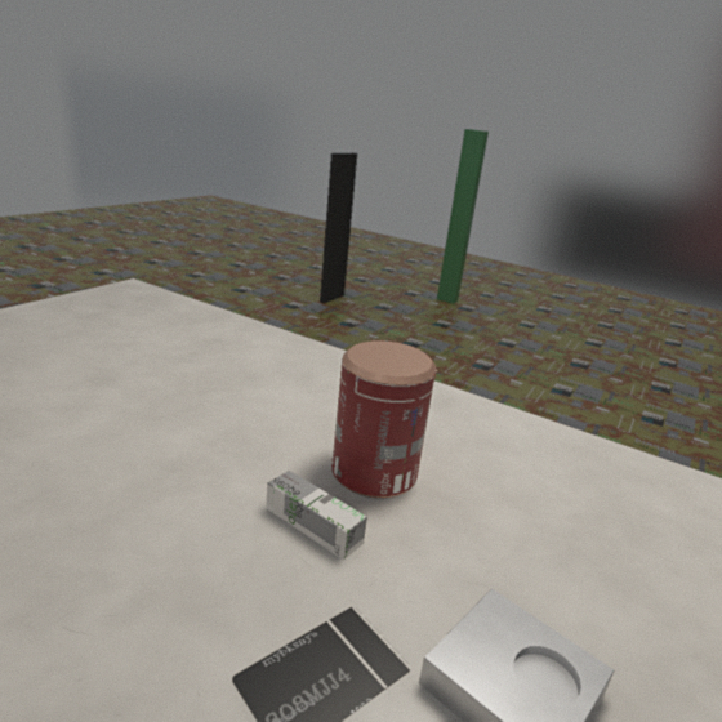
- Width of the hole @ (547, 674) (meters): 0.04
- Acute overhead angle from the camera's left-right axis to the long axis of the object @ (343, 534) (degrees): 38
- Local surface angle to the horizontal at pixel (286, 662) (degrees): 0
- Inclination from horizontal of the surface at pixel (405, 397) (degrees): 90
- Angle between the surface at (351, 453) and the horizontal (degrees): 90
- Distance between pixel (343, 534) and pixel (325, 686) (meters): 0.10
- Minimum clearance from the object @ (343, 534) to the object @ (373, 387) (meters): 0.04
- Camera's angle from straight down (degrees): 66
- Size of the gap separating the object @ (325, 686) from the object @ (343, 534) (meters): 0.04
